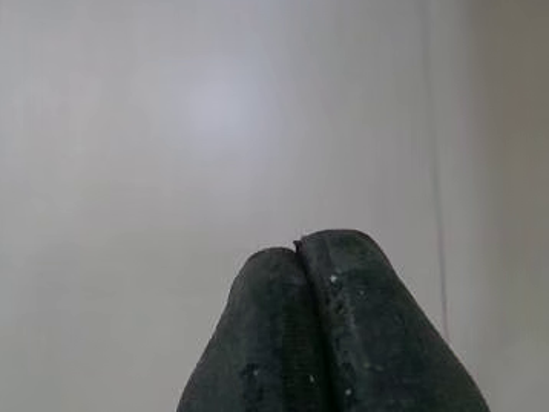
Estimate, in the real 3D scene, the distance from the spot at (x=3, y=156) to the spot at (x=266, y=359). [inches] No need to be exact. Say it as you would aloud.
Thirty-three inches

Give me the depth of the spot at (x=304, y=261). [inches] No need to be exact. Say it as you would aloud.
Three inches

Which sits further from the lens, the spot at (x=266, y=359) or the spot at (x=428, y=251)?
The spot at (x=428, y=251)

Is the spot at (x=417, y=215) less than 59 inches out from the lens? Yes or no?
Yes

Let me check the distance from the spot at (x=417, y=215) to the spot at (x=339, y=285). [inches] No need to be exact. Say it as you would aloud.
Twenty-six inches

For this image, is the spot at (x=269, y=394) less than 5 inches away from the camera? Yes or no?
Yes

